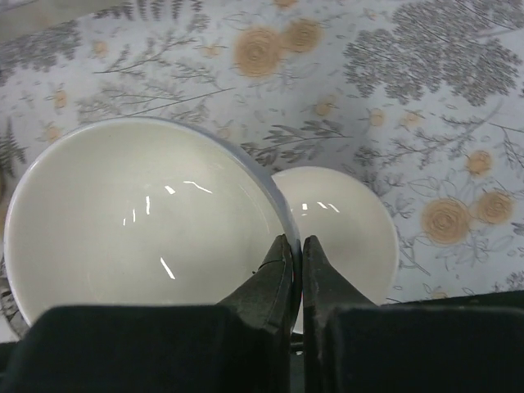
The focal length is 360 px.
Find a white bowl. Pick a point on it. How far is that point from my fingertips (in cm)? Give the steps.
Where the fingertips would meet: at (298, 244), depth ≈ 14.9 cm
White bowl: at (148, 216), depth ≈ 16.2 cm
Ahead = object depth - fingertip depth = 16.2 - 14.9 = 1.3 cm
Right of the fingertips ≈ -6.9 cm
Down from the fingertips ≈ -1.1 cm
Distance = √(ahead² + right² + down²) = √(1.3² + (-6.9)² + (-1.1)²) = 7.1 cm
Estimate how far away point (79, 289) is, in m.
0.15
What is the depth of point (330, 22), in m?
0.31
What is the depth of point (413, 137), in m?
0.30
